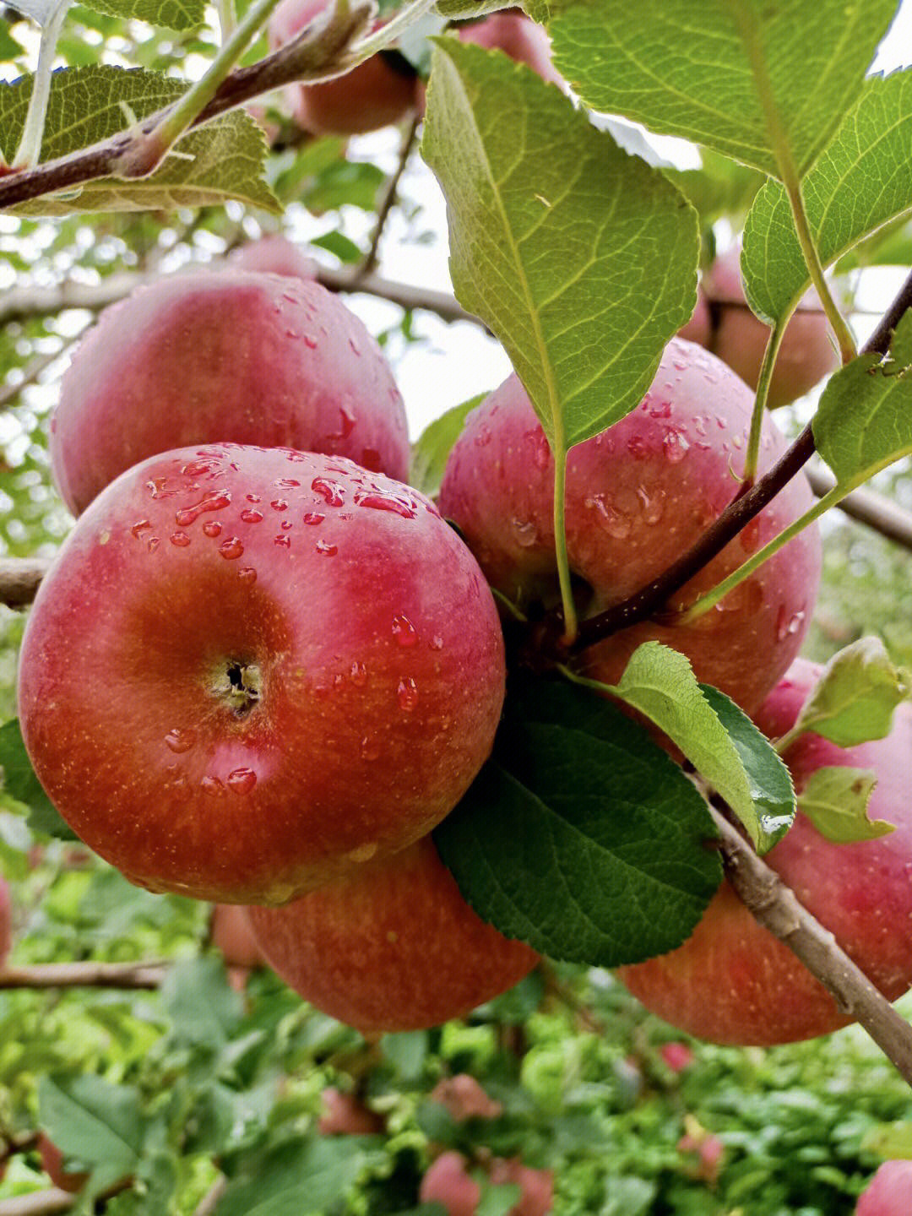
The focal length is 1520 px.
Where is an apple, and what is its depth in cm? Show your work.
Position in the image: (257, 670)
Opposite edges: (24, 734), (495, 612)
Size in the image = √((495 - 24)² + (734 - 612)²) = 487 px
Real size ≈ 8.0 cm
Distance = focal length · real size / size in the image = 1520 · 8.0 / 487 = 25.0 cm
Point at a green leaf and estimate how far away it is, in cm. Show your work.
Position in the image: (557, 238)
Opposite edges: (451, 38), (633, 406)
Size in the image = √((633 - 451)² + (406 - 38)²) = 411 px
Real size ≈ 6.4 cm
Distance = focal length · real size / size in the image = 1520 · 6.4 / 411 = 23.7 cm
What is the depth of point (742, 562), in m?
0.289
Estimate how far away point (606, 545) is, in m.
0.291
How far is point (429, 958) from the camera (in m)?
0.318
